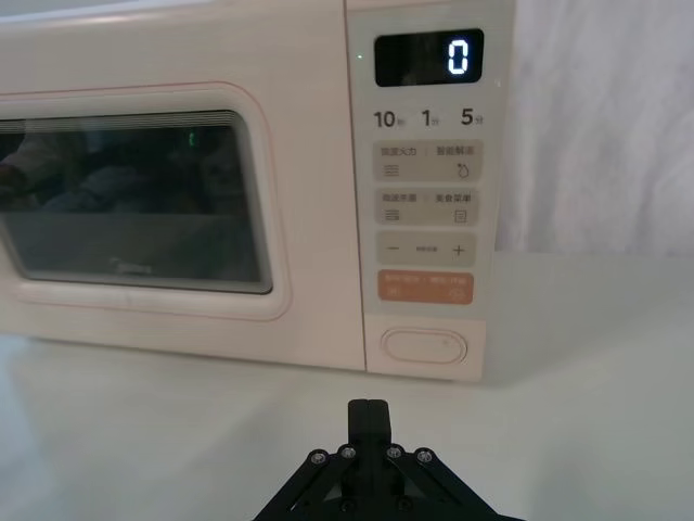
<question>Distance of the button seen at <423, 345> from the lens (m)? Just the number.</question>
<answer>0.289</answer>
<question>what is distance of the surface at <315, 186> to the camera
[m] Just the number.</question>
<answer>0.253</answer>
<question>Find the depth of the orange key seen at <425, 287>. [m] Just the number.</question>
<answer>0.268</answer>
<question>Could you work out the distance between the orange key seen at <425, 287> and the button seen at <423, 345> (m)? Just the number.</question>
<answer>0.046</answer>
